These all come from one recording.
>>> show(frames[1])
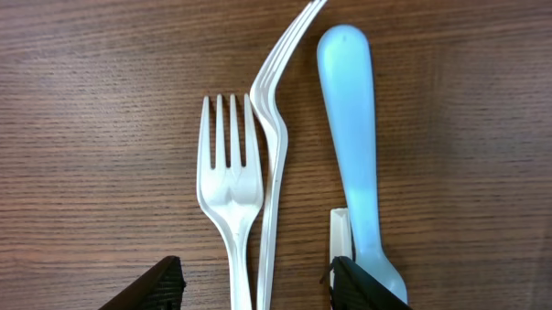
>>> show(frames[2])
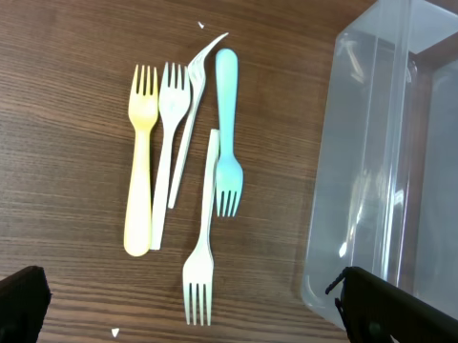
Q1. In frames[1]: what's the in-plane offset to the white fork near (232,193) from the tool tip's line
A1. left 1.0 cm; up 0.6 cm

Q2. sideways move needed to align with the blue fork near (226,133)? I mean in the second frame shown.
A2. right 2.8 cm

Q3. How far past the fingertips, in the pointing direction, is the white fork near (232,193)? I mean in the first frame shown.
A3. roughly 3.7 cm

